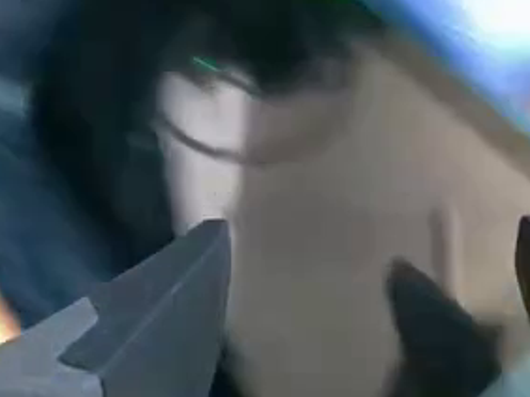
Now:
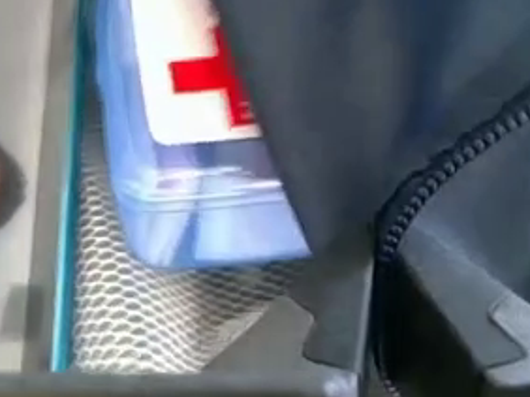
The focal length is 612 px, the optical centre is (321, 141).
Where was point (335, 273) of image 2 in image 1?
on the gripper
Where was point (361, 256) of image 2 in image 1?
on the gripper
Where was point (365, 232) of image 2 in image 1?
on the gripper
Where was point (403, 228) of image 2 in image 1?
on the gripper
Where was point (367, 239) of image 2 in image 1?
on the gripper
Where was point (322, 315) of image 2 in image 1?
on the gripper
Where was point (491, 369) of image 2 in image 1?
on the gripper
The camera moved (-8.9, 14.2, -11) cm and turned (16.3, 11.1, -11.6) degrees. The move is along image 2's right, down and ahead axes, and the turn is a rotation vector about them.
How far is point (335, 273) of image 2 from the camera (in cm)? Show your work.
In image 1: it moves with the camera, so can't triangulate
Estimated depth ≈ 8.1 cm
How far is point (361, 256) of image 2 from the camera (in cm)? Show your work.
In image 1: it moves with the camera, so can't triangulate
Estimated depth ≈ 8.7 cm
